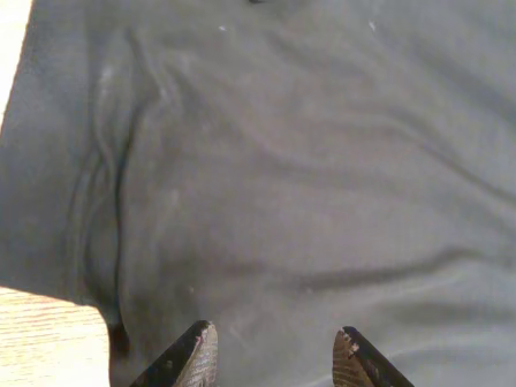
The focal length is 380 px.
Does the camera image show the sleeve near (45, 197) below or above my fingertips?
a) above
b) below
a
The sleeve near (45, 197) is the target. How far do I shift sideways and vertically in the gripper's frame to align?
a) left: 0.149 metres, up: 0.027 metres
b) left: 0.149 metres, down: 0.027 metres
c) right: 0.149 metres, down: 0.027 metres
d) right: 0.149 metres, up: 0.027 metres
b
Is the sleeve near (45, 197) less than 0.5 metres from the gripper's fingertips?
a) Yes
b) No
a
